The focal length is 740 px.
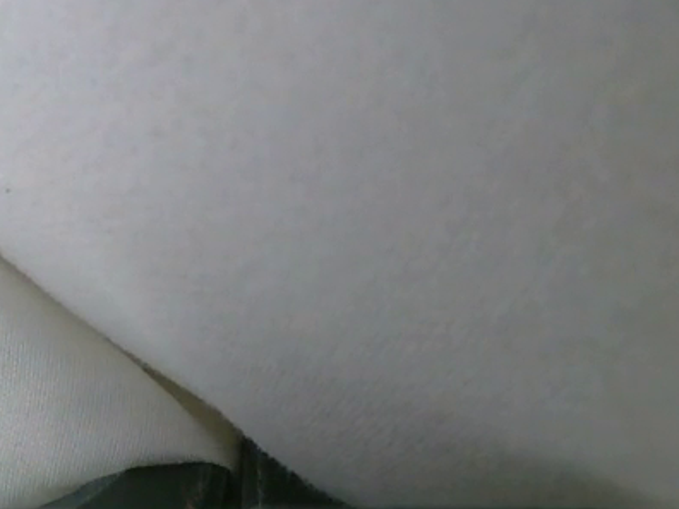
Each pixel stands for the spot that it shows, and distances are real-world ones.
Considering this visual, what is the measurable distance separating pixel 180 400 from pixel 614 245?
62 millimetres

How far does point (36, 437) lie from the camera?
0.097m

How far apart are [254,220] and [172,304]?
0.017 metres

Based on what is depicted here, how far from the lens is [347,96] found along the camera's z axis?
0.092 metres

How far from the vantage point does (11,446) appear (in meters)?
0.097

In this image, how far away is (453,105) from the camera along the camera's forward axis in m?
0.093

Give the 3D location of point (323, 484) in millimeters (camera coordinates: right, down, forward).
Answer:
(-2, 27, 85)

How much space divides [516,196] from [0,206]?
0.069 metres

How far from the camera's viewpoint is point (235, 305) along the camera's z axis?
0.319 ft

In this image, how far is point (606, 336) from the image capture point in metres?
0.096

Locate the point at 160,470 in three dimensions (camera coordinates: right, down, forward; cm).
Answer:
(-2.2, 2.7, 9.0)

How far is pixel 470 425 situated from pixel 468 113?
0.040 meters

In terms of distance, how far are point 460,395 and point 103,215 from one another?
2.07 inches

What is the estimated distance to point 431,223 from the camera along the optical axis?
9.4cm

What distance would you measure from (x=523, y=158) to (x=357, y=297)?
2.7 centimetres

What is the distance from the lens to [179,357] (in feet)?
0.333

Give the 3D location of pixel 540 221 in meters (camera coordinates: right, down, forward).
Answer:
(0.025, -0.004, 0.094)

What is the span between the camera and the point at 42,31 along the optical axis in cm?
9.2
